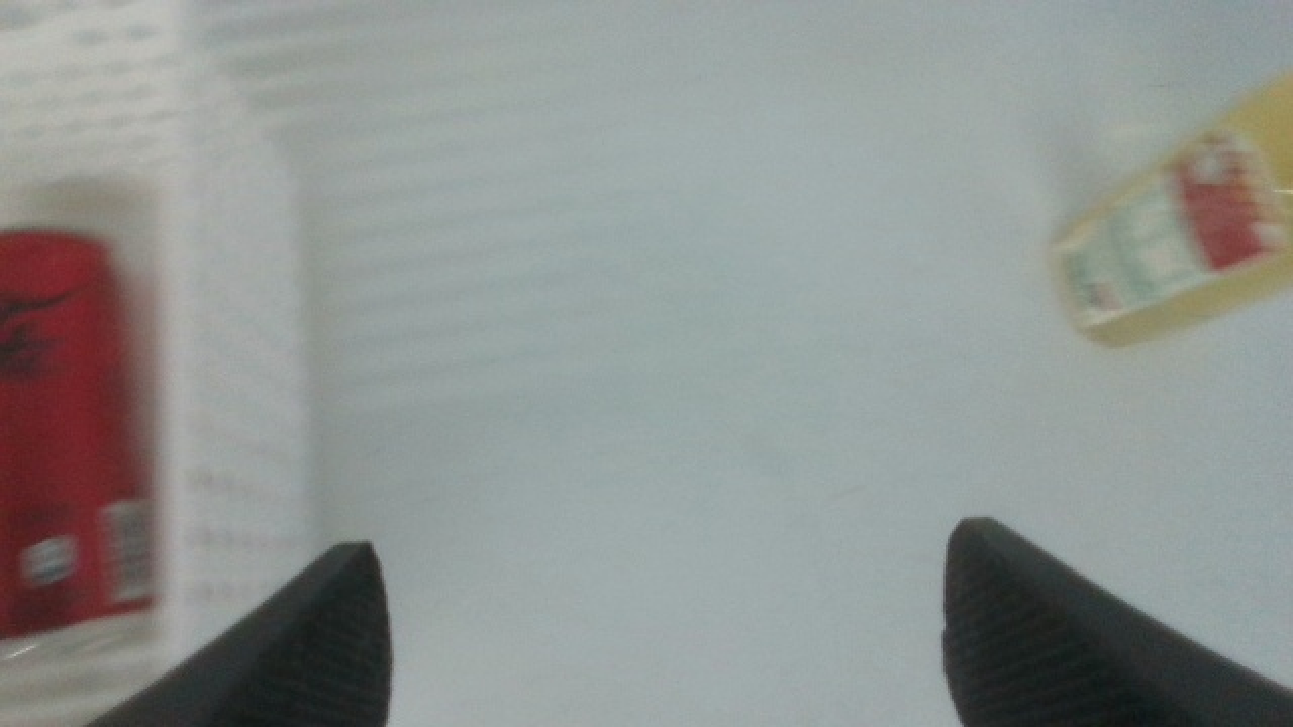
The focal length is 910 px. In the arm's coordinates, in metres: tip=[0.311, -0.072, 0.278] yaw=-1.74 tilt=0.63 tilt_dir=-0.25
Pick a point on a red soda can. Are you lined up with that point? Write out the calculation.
Red soda can: pixel (73, 505)
Going straight down, the gripper lands at: (626, 606)
Gap right in the image ~ -0.196 m
Gap up in the image ~ 0.039 m
Image right, in the arm's axes = (cos(yaw), sin(yaw)) = (cos(-1.74), sin(-1.74)) = (-0.168, -0.986)
Image up, in the arm's axes = (-sin(yaw), cos(yaw)) = (0.986, -0.168)
Move = gap right * image right + gap up * image up = -0.196 * (-0.168, -0.986) + 0.039 * (0.986, -0.168) = (0.071, 0.187) m
New position = tip + move = (0.311, -0.072) + (0.071, 0.187) = (0.382, 0.115) m
Distance to move = sqrt(0.071**2 + 0.187**2) = 0.200 m
Lined up (within 0.02 m)? 0.200 >= 0.02, so no
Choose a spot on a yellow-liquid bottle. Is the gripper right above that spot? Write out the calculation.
Yellow-liquid bottle: pixel (1178, 251)
Going straight down, the gripper lands at: (626, 606)
Gap right in the image ~ 0.199 m
Gap up in the image ~ 0.119 m
Image right, in the arm's axes = (cos(yaw), sin(yaw)) = (cos(-1.74), sin(-1.74)) = (-0.168, -0.986)
Image up, in the arm's axes = (-sin(yaw), cos(yaw)) = (0.986, -0.168)
Move = gap right * image right + gap up * image up = 0.199 * (-0.168, -0.986) + 0.119 * (0.986, -0.168) = (0.084, -0.216) m
New position = tip + move = (0.311, -0.072) + (0.084, -0.216) = (0.395, -0.288) m
Distance to move = sqrt(0.084**2 + (-0.216)**2) = 0.232 m
Lined up (within 0.02 m)? 0.232 >= 0.02, so no
